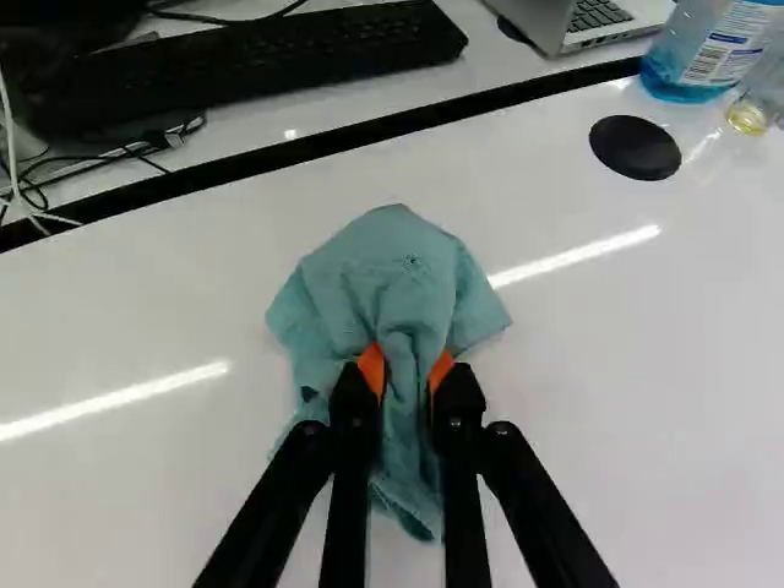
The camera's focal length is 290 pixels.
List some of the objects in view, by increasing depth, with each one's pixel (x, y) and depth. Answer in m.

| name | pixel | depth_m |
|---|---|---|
| black round disc | [635, 147] | 0.286 |
| black keyboard | [273, 55] | 0.292 |
| silver laptop | [556, 27] | 0.297 |
| black round disc | [505, 25] | 0.354 |

